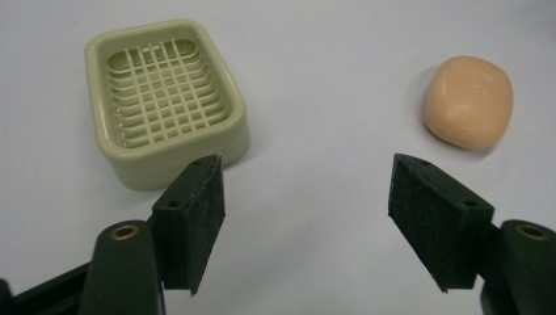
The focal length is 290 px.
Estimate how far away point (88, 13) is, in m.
0.275
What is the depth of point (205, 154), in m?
0.167
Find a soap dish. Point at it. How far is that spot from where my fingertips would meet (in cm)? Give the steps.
Where the fingertips would meet: at (302, 176), depth ~ 11.4 cm
Soap dish: at (168, 104), depth ~ 19.5 cm
Forward = object depth - fingertip depth = 19.5 - 11.4 = 8.1 cm
Right of the fingertips ~ -8.5 cm
Down from the fingertips ~ -4.4 cm
Straight-line distance = sqrt(forward**2 + right**2 + down**2) = sqrt(8.1**2 + (-8.5)**2 + (-4.4)**2) = 12.5 cm
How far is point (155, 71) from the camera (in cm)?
20.8
